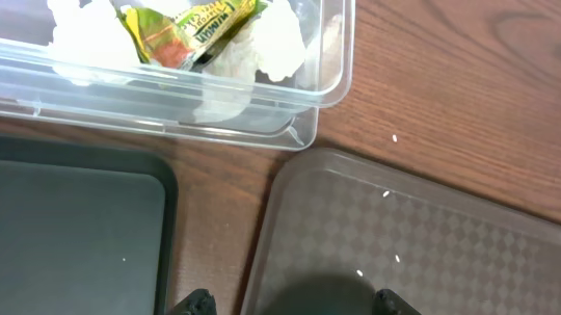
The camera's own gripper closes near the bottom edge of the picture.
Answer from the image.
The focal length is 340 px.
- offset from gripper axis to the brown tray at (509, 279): 21.9 cm right, 15.8 cm down
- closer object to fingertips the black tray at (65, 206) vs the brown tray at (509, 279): black tray
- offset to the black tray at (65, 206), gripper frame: 15.6 cm left, 4.2 cm down, 13.2 cm forward
